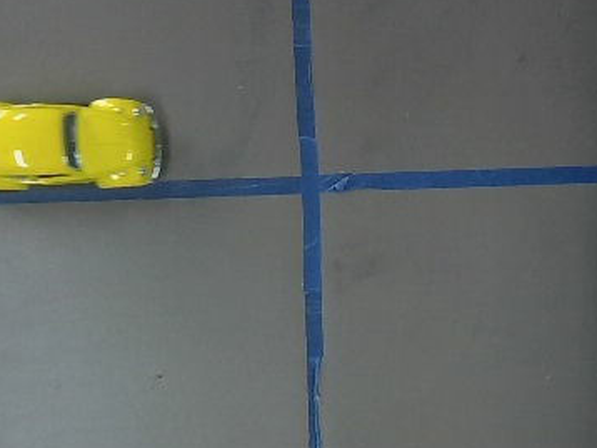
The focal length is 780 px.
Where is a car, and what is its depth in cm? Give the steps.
Pixel: (5, 147)
Edges: (52, 103), (54, 183)
Size in pixels = sqrt((54 - 52)**2 + (183 - 103)**2) = 80 px
Actual size ~ 4.2 cm
Distance from the camera = focal length * actual size / size in pixels = 780 * 4.2 / 80 = 41.0 cm
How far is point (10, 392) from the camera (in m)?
0.46
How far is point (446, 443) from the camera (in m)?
0.48
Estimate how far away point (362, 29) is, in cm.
43.5
